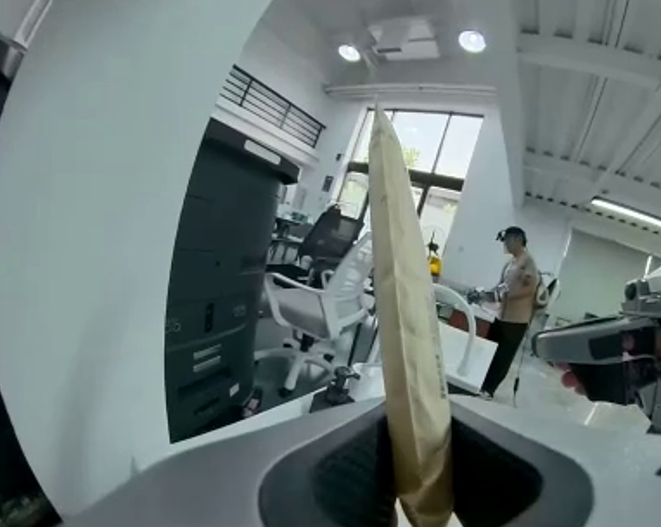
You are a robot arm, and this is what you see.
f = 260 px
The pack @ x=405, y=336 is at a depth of 83 mm.
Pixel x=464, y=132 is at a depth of 4889 mm.
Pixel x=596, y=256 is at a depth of 3240 mm.
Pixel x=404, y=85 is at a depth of 5018 mm.
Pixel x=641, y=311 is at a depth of 120 mm.
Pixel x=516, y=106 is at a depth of 1640 mm.
